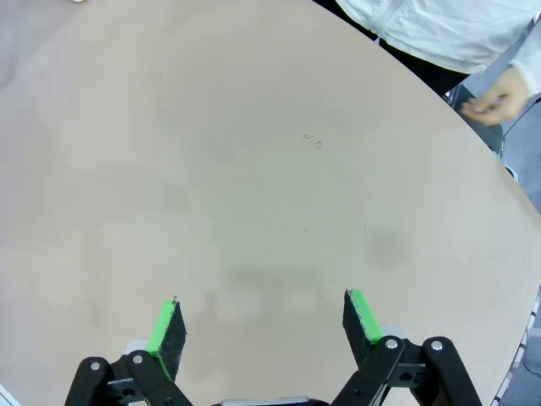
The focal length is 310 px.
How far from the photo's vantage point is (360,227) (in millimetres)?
289

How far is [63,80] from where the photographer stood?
10.14 inches

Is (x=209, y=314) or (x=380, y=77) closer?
(x=209, y=314)

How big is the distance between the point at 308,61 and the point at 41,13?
0.373 metres

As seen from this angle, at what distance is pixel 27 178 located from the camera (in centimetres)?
23.4

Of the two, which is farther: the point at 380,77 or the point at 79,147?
the point at 380,77

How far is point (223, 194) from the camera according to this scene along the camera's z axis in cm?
26.9

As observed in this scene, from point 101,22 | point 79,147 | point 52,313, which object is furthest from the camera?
point 101,22

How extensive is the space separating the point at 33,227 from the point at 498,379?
60.0cm

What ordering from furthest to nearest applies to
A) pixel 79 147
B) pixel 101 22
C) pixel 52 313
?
pixel 101 22
pixel 79 147
pixel 52 313

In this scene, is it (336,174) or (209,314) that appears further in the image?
(336,174)

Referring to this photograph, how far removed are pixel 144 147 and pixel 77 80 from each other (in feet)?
0.399

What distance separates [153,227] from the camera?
0.252 meters

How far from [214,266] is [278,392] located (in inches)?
5.17

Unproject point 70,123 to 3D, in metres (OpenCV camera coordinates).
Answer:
(-0.202, -0.087, 0.252)

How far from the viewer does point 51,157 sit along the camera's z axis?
0.796 feet

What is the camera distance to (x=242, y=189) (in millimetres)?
273

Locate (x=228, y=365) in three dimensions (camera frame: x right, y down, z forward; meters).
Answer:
(-0.037, 0.138, 0.242)

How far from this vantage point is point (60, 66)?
25.9 centimetres

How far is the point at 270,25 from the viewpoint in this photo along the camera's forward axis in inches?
12.41

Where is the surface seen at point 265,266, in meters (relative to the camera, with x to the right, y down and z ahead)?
(-0.005, 0.051, 0.264)

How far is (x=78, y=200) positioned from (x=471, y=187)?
0.444m

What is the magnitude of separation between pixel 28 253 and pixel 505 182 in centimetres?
59.6
